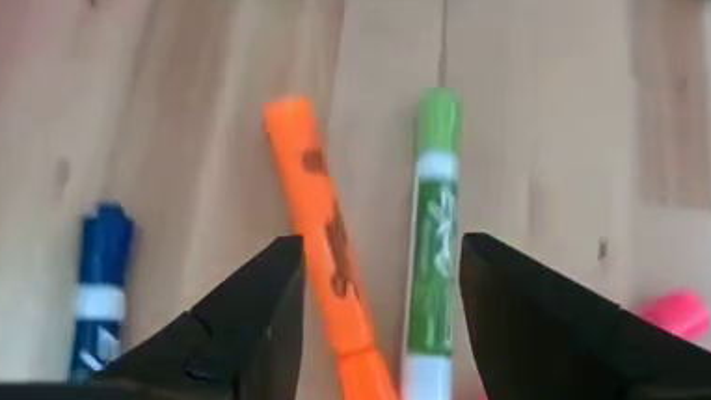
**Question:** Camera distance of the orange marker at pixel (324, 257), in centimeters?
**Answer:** approx. 21.4 centimeters

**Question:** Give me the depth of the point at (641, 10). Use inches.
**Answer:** approx. 11.5 inches

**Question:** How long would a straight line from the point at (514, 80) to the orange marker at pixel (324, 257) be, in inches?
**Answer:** approx. 4.8 inches

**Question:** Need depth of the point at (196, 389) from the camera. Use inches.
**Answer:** approx. 2.2 inches

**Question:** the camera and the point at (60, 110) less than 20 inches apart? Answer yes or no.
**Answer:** yes

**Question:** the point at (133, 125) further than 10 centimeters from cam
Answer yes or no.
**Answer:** yes

